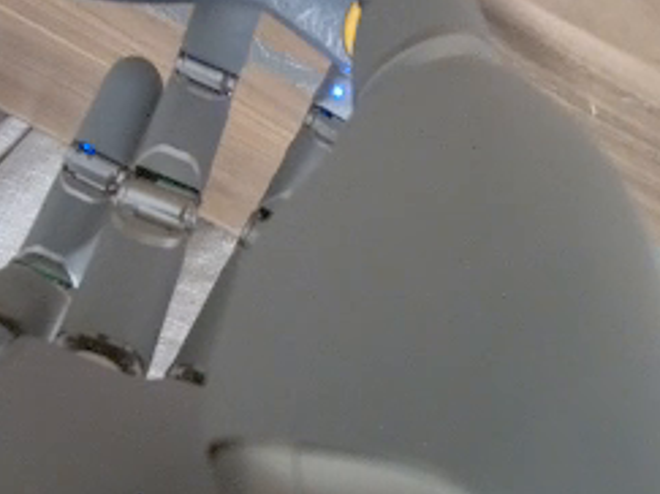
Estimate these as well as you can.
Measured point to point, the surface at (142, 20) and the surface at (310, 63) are 8.8 cm apart.
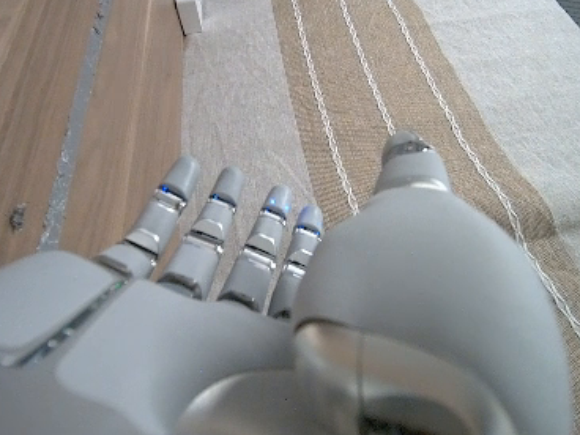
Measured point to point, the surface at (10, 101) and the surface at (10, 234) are 8.0 cm apart.
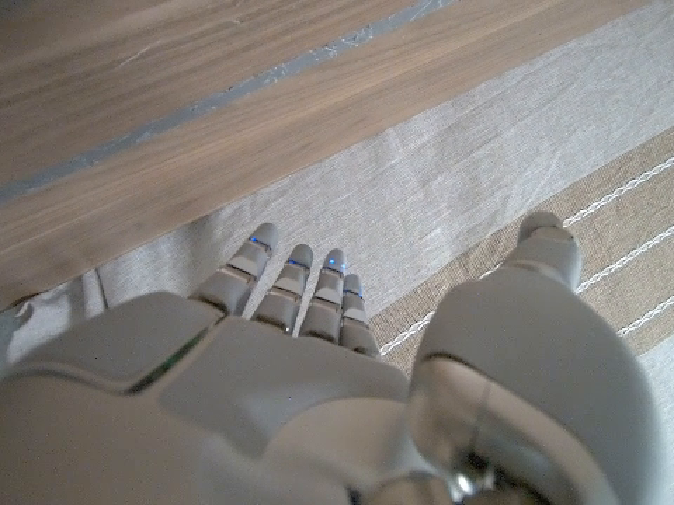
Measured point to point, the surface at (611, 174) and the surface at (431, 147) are 34.0 cm apart.
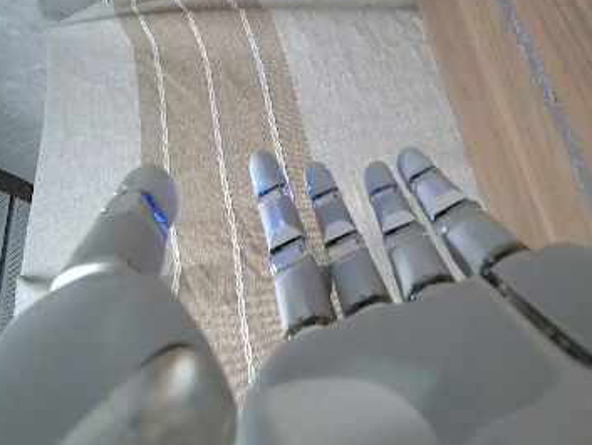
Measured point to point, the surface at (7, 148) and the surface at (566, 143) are 169.3 cm apart.
